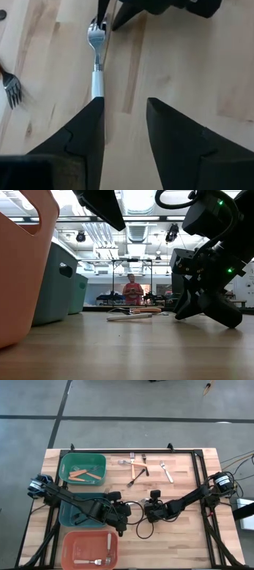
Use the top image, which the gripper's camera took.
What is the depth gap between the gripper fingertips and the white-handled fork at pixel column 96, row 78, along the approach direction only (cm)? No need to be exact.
17
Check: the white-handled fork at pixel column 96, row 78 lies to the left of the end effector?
yes
